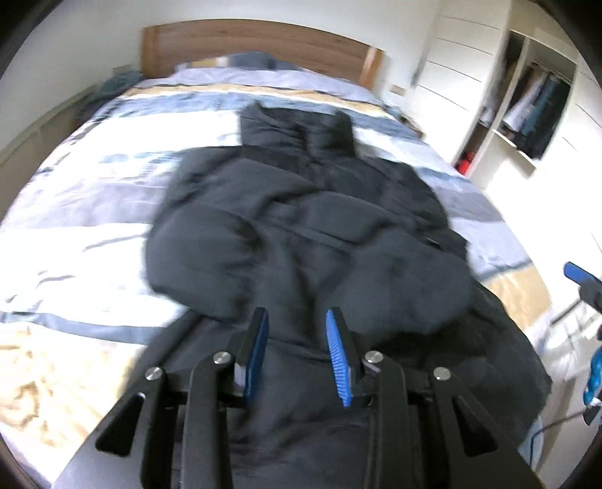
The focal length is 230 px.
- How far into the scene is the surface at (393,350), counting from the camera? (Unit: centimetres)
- 19.5 cm
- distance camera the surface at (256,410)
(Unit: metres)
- 0.154 m
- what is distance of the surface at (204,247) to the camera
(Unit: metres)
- 0.214 m
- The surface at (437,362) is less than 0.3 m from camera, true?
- yes
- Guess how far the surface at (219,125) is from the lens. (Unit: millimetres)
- 590 mm
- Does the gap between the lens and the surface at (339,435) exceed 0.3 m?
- no
